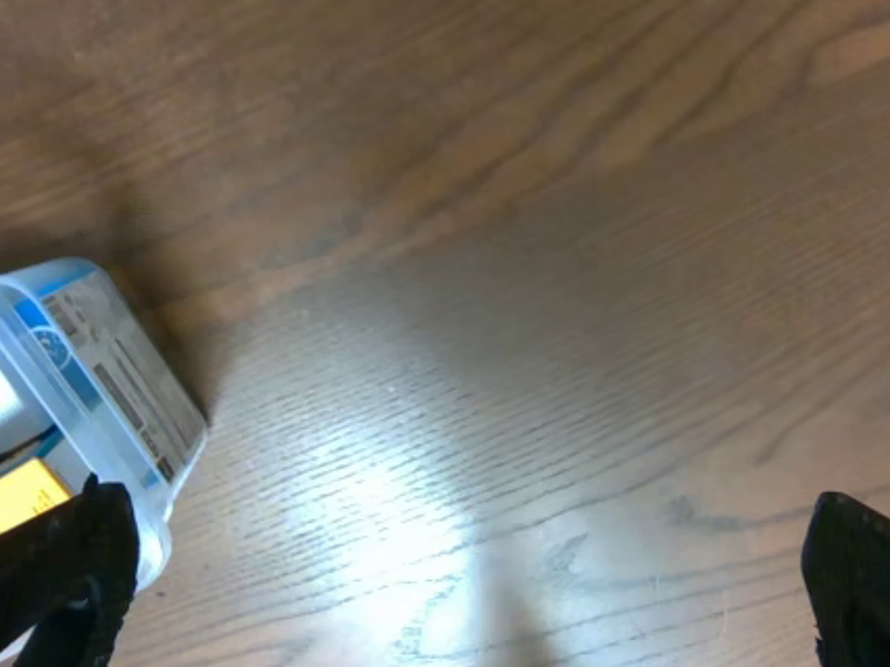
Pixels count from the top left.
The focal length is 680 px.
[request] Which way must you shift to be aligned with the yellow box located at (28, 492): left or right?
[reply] Left, that's it.
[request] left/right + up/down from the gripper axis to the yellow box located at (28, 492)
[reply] Go 164 millimeters to the left and 98 millimeters down.
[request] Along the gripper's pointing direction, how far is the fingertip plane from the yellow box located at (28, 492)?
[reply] Roughly 122 millimeters ahead of the tips.
